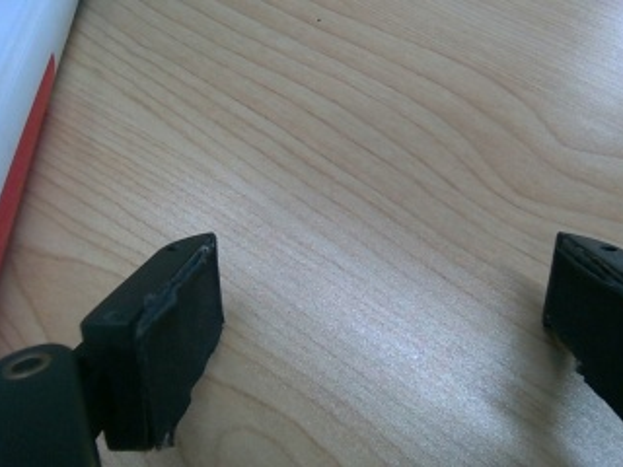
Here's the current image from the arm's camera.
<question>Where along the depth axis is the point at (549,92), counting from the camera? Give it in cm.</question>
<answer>Around 13.4 cm</answer>
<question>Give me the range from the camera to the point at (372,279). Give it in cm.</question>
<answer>Around 10.8 cm</answer>
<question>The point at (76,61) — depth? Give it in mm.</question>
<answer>Around 157 mm</answer>
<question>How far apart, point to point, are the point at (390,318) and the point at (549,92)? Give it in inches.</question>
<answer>Around 3.8 in</answer>
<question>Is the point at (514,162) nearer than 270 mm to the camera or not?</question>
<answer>Yes</answer>
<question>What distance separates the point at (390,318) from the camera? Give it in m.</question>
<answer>Around 0.103 m</answer>
